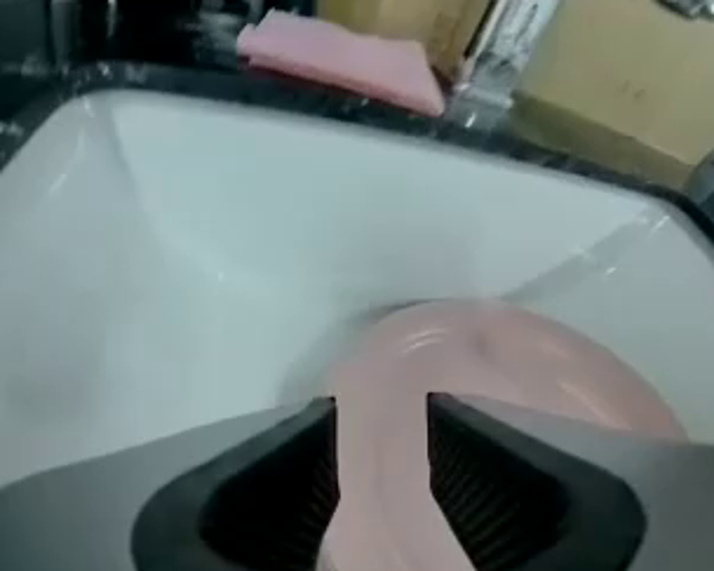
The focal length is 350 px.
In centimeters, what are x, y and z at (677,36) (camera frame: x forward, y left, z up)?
(20.0, -29.5, 21.3)

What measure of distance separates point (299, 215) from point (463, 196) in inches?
3.93

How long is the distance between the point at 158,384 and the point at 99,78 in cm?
15.0

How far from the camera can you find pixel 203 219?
189mm

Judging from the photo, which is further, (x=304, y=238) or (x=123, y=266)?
(x=304, y=238)

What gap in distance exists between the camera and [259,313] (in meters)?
0.223

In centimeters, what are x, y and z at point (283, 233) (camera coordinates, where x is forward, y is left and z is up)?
(20.5, 4.4, 3.0)

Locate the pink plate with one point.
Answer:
(522, 372)

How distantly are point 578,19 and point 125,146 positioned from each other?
331 millimetres

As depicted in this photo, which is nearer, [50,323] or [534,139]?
[50,323]

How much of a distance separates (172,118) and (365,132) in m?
0.095

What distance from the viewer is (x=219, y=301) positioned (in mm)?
212

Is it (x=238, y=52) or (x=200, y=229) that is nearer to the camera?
(x=238, y=52)

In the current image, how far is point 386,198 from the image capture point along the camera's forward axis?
199mm

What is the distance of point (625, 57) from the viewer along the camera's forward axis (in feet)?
0.747

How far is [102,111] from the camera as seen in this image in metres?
0.130

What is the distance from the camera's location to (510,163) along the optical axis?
19.1cm

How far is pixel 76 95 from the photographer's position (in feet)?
0.372
